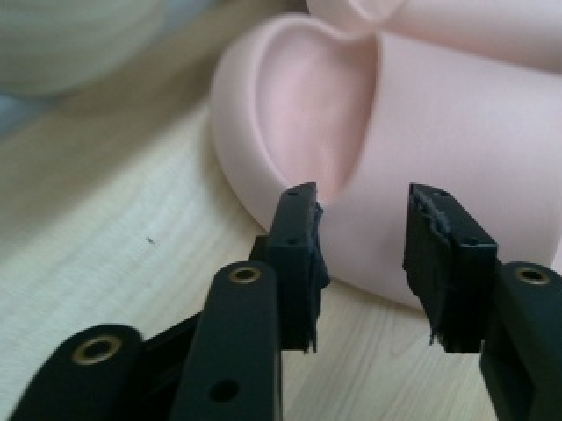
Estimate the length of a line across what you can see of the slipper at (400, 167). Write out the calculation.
Actual size ≈ 10.5 cm
Endpoints: (370, 292), (430, 44)
Size in the image = √((430 − 370)² + (292 − 44)²) = 255 px
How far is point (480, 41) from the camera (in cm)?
17.6
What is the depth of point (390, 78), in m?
0.14
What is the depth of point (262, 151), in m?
0.14
